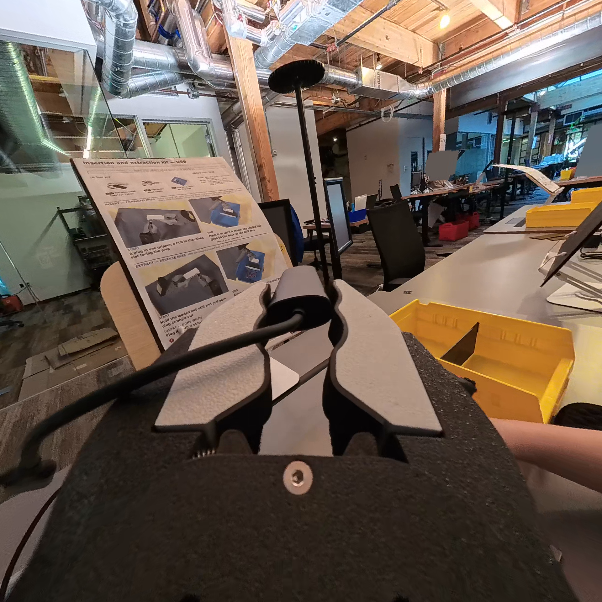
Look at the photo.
distance the yellow divided bin at (482, 321) to the forearm at (553, 446) ... 0.295 m.
viewer distance to the spot at (340, 196) ... 1.160 m.
the black pole stand at (309, 163) camera range ... 1.966 m.
